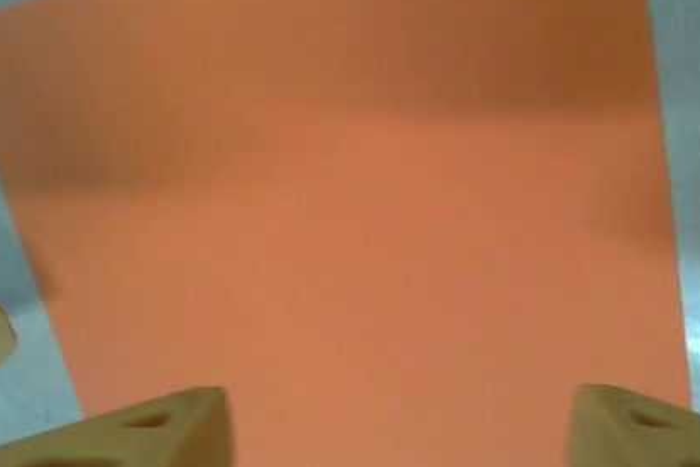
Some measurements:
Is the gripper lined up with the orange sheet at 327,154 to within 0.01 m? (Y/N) N
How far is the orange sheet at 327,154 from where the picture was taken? Around 0.14 m
